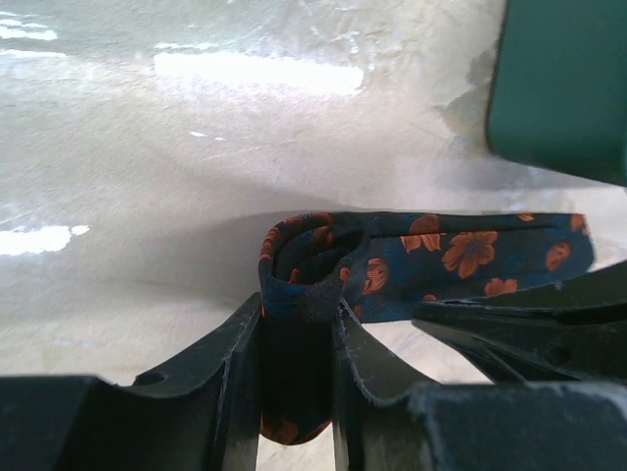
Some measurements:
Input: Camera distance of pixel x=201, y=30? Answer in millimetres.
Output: 152 millimetres.
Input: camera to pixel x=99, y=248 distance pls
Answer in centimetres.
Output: 16.0 centimetres.
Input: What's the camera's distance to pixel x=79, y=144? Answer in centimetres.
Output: 14.6 centimetres.
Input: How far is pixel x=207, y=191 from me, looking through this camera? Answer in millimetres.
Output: 171 millimetres.
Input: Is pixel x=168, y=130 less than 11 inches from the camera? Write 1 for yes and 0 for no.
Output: 1
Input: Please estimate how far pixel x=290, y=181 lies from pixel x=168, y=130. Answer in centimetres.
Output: 5.9 centimetres.
